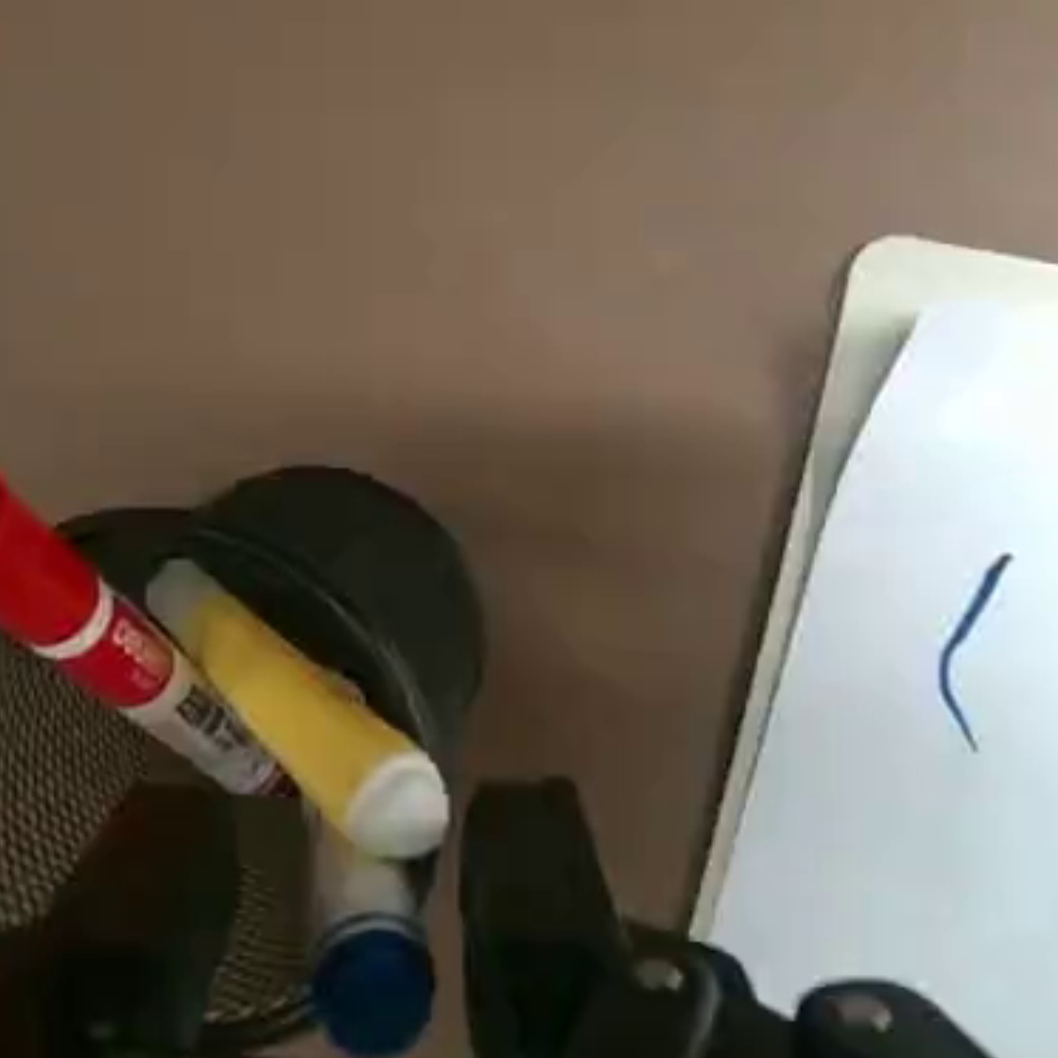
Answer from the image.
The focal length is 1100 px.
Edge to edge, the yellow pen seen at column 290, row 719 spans 1.6 centimetres.
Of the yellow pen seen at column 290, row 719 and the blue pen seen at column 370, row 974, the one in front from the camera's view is the blue pen.
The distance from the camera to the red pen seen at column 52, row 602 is 15.5 centimetres.
